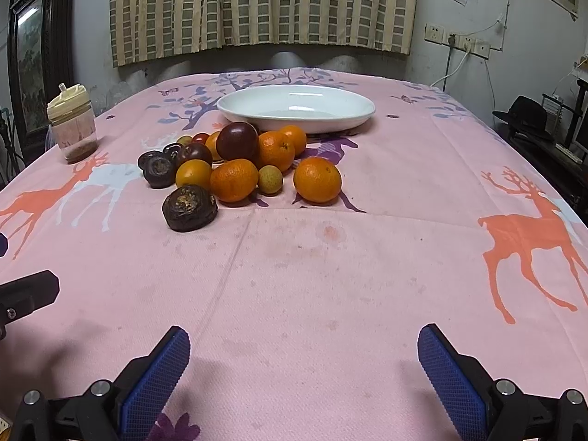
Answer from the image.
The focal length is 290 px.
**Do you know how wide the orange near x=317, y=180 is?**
4.1 cm

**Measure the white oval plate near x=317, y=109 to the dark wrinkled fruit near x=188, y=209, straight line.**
35.4 cm

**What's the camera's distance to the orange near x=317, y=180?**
23.5 cm

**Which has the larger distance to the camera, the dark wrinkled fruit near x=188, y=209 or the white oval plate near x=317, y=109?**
the white oval plate

